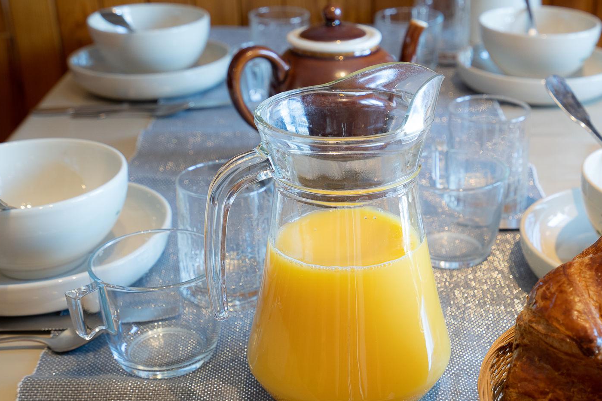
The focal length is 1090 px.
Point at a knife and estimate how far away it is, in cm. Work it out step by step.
Location: (126, 107)
Opposite edges: (32, 112), (230, 103)
Apparent size = sqrt((230 - 32)^2 + (112 - 103)^2) = 198 px
Physical size: about 19.9 cm
Distance = focal length * physical size / apparent size = 1090 * 19.9 / 198 = 109.6 cm
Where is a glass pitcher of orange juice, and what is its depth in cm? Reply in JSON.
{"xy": [340, 247], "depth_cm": 60.7}
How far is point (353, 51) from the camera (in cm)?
89.7
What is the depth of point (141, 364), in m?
0.683
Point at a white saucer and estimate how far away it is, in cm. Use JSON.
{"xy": [575, 235], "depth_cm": 80.3}
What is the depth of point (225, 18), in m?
1.482
